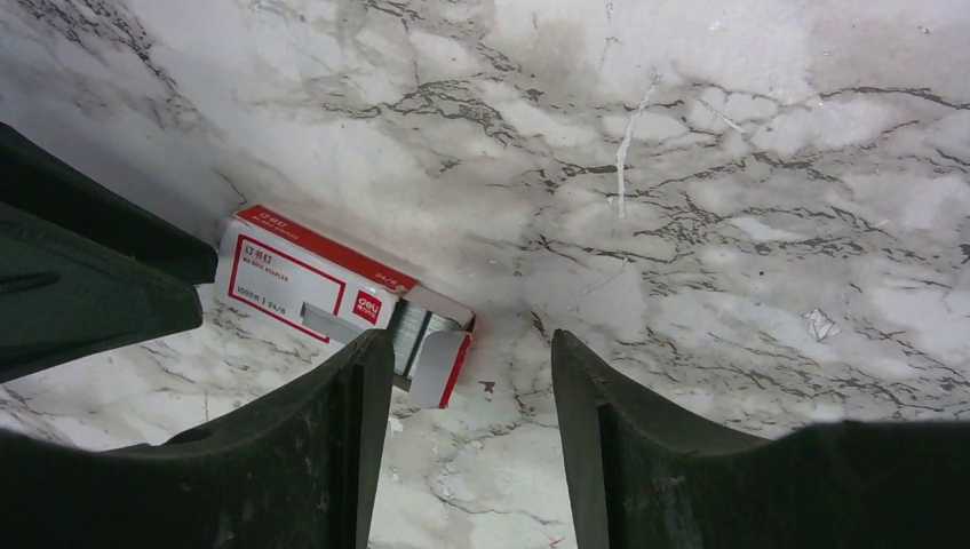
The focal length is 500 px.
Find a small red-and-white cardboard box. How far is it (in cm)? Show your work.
Location: (294, 279)
Opposite edges: (223, 239), (460, 367)
Size in the image = √((460 - 223)² + (367 - 239)²) = 269 px
Real size ≈ 9.8 cm
Distance from the camera = focal length · real size / size in the image = 500 · 9.8 / 269 = 18.2 cm
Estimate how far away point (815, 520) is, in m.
0.034
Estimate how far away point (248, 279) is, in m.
0.183
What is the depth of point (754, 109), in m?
0.142
